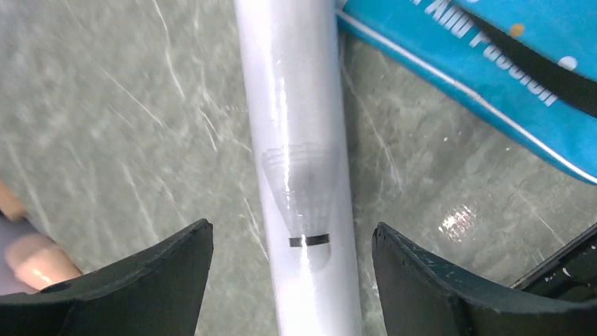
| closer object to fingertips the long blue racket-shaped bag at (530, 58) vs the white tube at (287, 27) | The white tube. |
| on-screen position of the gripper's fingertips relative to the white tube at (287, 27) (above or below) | Below. |
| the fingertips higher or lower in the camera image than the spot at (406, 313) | Higher. |
